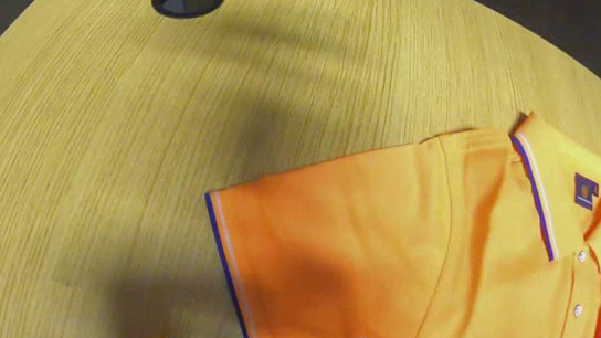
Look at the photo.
* **range to the surface at (223, 321) (cm):** 15.5
* **depth order the surface at (239, 299) vs the surface at (153, 70) - farther:** surface at (153, 70)
* **direct distance the surface at (181, 201)–the surface at (324, 191) (cm):** 7.5
* **estimated 3D distance, the surface at (2, 277) to the surface at (71, 105) (cm):** 12.3
* **which farther the surface at (2, 277) or the surface at (71, 105):** surface at (71, 105)
* **camera-to-surface at (181, 201) distance (cm):** 17.2
